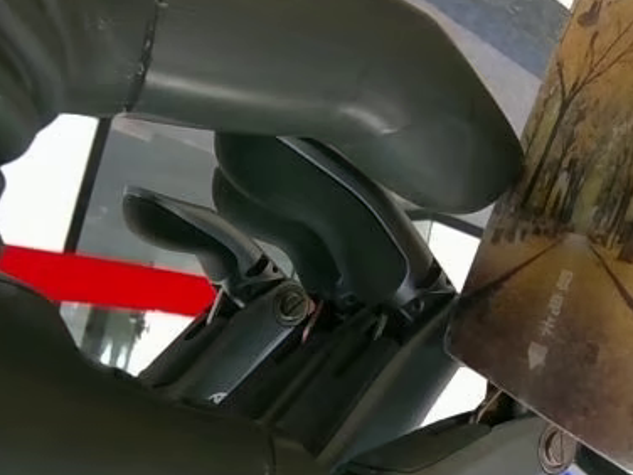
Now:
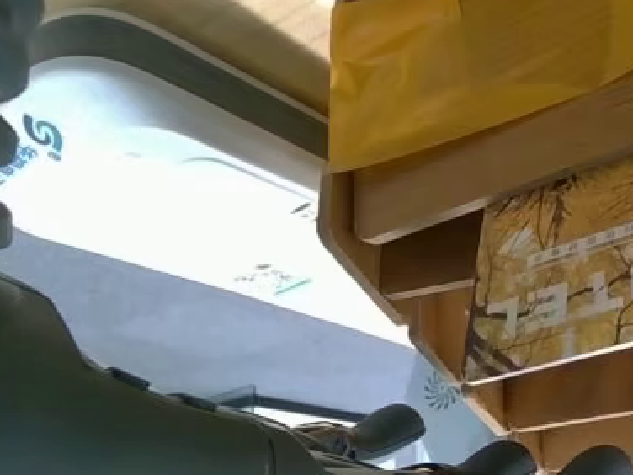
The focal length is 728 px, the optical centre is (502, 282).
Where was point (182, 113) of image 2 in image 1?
out of view
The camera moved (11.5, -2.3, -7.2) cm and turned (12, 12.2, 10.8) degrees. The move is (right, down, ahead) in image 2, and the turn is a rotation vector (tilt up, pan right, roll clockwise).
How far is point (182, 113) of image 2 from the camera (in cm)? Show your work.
Same point in image 1: out of view, so can't triangulate
Depth ~ 17.7 cm
